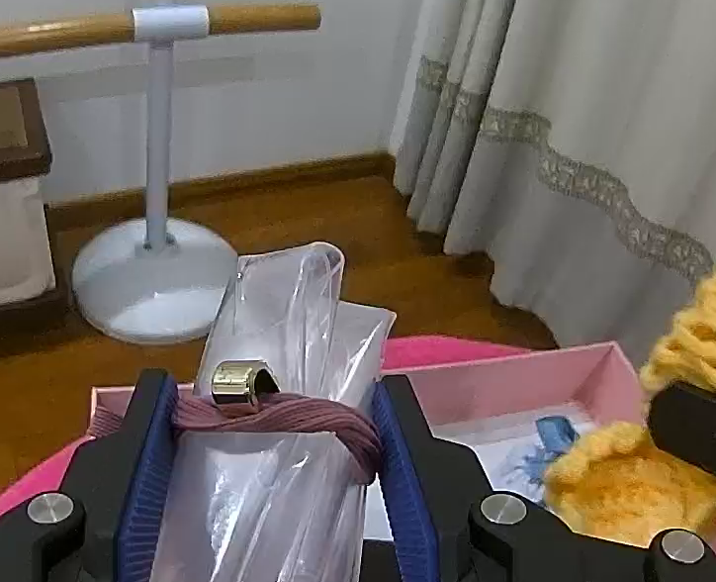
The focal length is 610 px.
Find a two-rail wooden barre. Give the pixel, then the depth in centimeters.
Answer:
(161, 20), 87.1 centimeters

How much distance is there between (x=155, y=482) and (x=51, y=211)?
1.444 meters

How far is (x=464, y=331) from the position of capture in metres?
1.473

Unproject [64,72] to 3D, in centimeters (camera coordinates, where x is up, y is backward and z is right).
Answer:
(45.3, -112.5, -60.7)

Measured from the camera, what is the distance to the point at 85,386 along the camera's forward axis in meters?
1.147

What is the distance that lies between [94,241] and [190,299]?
298mm

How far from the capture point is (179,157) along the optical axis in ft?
4.892

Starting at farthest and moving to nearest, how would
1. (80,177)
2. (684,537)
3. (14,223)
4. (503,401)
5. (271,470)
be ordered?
(80,177), (14,223), (503,401), (271,470), (684,537)

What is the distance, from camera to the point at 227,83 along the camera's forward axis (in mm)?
1411

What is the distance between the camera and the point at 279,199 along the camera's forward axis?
1.701 metres

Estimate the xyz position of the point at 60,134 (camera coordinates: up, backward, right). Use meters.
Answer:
(0.343, -1.222, -0.655)

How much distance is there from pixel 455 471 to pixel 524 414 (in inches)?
11.62

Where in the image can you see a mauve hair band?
[280,421]

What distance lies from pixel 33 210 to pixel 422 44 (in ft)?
3.466

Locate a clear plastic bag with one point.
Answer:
(270, 495)

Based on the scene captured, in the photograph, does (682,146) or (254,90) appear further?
(254,90)

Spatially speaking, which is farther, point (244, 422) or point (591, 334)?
point (591, 334)

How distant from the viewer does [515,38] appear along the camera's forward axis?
3.843 ft

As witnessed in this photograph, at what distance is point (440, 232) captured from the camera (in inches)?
63.26

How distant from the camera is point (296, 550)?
0.321 feet
